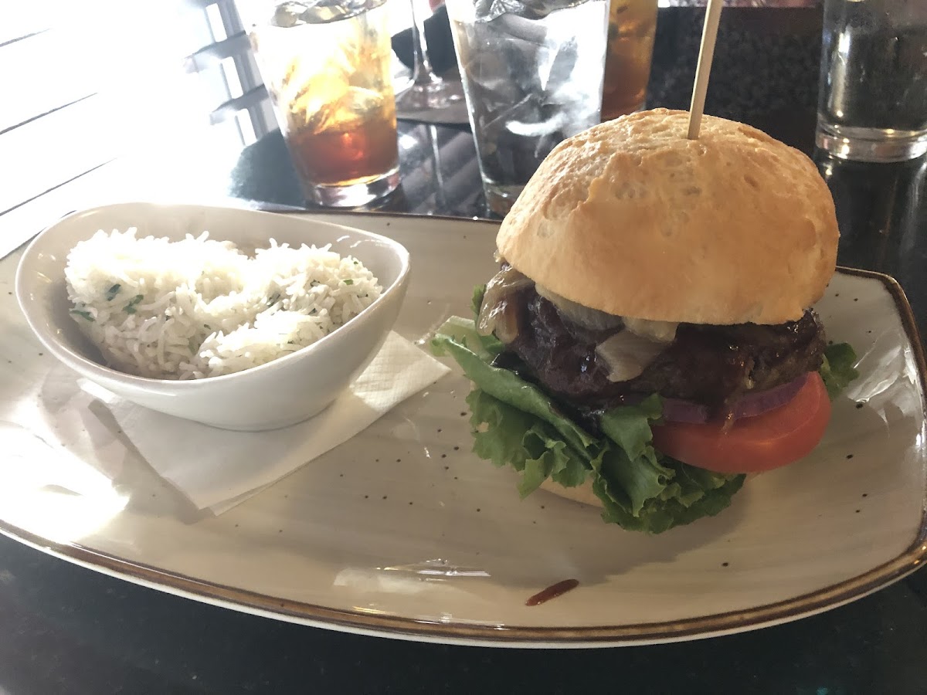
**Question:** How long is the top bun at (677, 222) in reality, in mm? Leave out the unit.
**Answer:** 100

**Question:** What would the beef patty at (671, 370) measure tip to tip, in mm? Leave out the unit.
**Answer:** 102

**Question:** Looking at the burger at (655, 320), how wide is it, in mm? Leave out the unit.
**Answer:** 119

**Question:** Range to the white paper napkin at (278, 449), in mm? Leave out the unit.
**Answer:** 384

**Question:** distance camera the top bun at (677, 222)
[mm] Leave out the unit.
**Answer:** 314

